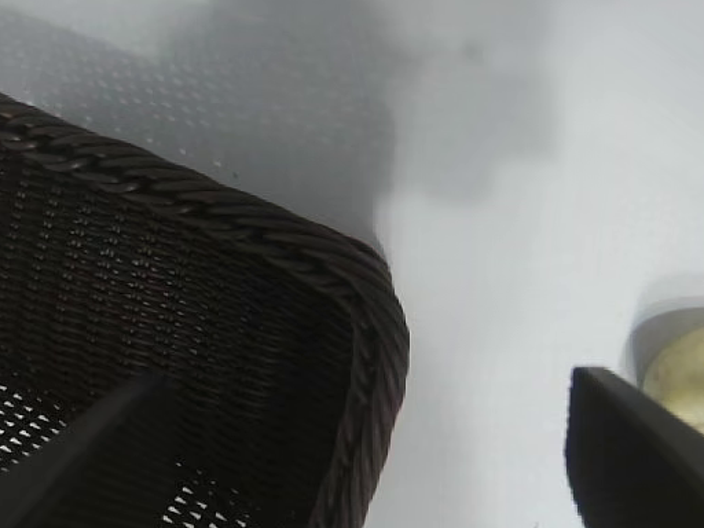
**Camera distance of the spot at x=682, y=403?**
around 23.8 cm

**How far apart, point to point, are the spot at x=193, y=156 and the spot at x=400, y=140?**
around 9.4 cm

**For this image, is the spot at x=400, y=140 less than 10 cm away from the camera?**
no

